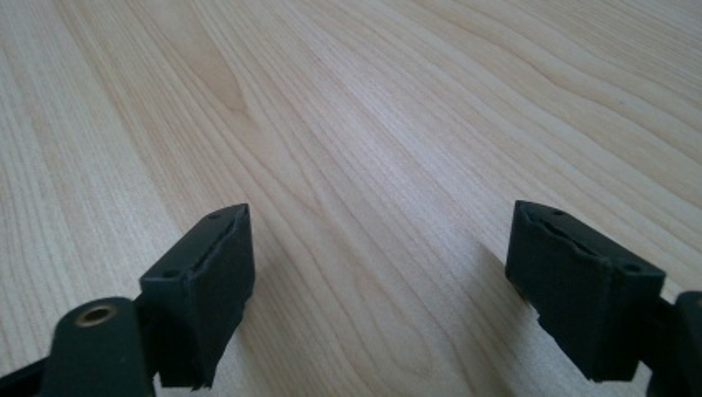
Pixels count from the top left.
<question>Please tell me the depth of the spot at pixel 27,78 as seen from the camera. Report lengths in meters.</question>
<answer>0.144 m</answer>
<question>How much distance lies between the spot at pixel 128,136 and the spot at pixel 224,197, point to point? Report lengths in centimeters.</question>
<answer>4.7 cm</answer>
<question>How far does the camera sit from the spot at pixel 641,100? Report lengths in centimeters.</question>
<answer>13.7 cm</answer>
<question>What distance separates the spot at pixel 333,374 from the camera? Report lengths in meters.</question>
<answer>0.091 m</answer>
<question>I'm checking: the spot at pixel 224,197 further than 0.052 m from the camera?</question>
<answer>yes</answer>
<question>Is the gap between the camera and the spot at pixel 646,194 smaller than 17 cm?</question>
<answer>yes</answer>
